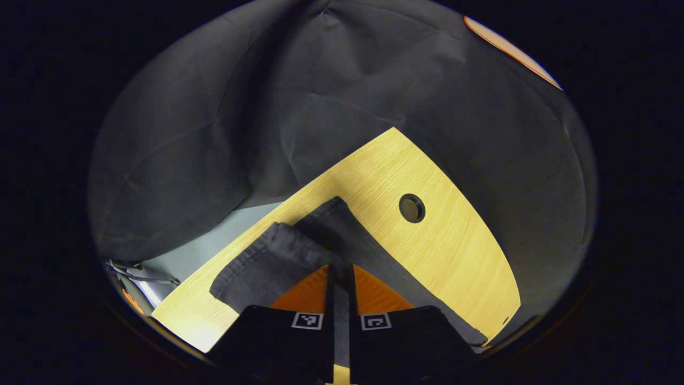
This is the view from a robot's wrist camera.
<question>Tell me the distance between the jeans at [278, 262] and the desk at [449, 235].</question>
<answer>About 0.298 meters.</answer>
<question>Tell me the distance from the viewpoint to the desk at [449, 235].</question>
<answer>About 0.273 meters from the camera.</answer>
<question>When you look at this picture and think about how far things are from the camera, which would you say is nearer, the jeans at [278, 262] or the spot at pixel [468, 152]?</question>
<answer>Going with the jeans at [278, 262].</answer>
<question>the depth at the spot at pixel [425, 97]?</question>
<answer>The camera is 0.271 meters from the spot at pixel [425, 97].</answer>
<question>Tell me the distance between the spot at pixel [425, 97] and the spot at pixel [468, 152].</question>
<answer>About 0.162 meters.</answer>
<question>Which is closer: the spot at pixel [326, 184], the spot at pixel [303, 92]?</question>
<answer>The spot at pixel [326, 184], I think.</answer>
